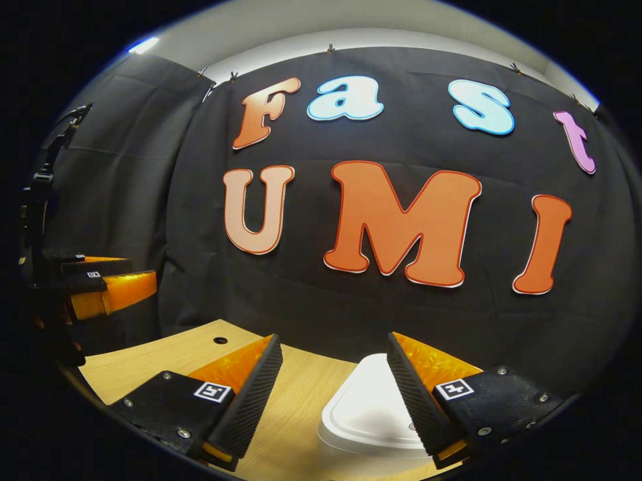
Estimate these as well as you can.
the surface at (466, 208) distance from lens = 15.1 inches
proximity winner the surface at (435, 204) vs the surface at (148, 225) = the surface at (435, 204)
distance from camera to the surface at (360, 274) = 19.8 inches
the surface at (344, 265) camera distance = 20.3 inches
closer one (the surface at (301, 236), the surface at (429, 242)) = the surface at (429, 242)
distance between the surface at (466, 208) and the surface at (301, 236) = 15.8 inches
